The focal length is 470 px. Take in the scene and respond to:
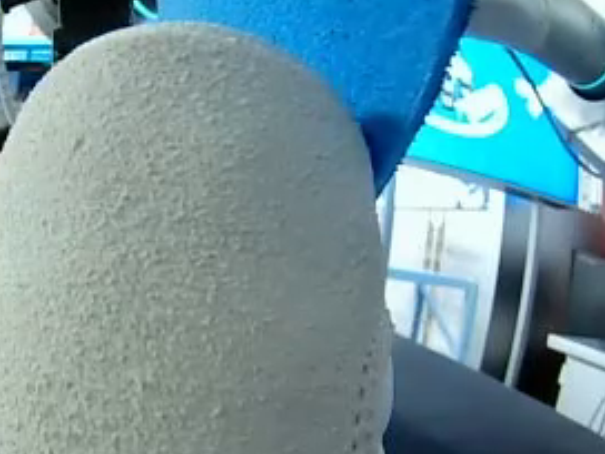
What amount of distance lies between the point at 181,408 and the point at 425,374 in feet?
1.38

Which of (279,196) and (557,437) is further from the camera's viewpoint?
(557,437)

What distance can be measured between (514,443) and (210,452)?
302 millimetres

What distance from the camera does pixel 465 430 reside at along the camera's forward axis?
29.0 centimetres

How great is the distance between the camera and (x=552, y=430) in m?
0.31

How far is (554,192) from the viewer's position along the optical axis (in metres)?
1.80

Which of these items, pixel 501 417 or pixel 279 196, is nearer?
pixel 279 196

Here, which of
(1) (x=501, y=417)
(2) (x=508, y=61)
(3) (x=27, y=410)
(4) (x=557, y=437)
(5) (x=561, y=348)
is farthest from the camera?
(2) (x=508, y=61)

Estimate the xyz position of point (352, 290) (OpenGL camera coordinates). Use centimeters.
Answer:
(0.7, -0.8, -6.2)

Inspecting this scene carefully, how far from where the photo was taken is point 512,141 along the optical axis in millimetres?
1747

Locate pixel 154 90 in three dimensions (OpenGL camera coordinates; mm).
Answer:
(-19, 19, -60)

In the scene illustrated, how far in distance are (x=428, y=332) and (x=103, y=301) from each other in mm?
3443

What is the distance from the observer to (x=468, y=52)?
172.3 centimetres

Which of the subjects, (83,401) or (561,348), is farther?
(561,348)

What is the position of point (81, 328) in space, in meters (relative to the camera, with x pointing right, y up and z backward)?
(-0.025, -0.011, -0.048)

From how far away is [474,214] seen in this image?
342.9cm

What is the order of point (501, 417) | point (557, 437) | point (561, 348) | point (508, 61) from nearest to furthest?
point (557, 437), point (501, 417), point (561, 348), point (508, 61)

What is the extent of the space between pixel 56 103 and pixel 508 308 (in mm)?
2164

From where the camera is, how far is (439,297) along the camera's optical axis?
313.2 cm

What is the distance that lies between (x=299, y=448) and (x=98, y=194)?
4.0cm

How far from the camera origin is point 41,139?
5.6 cm

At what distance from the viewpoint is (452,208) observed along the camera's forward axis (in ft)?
12.19

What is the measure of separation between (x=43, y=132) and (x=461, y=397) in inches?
15.29
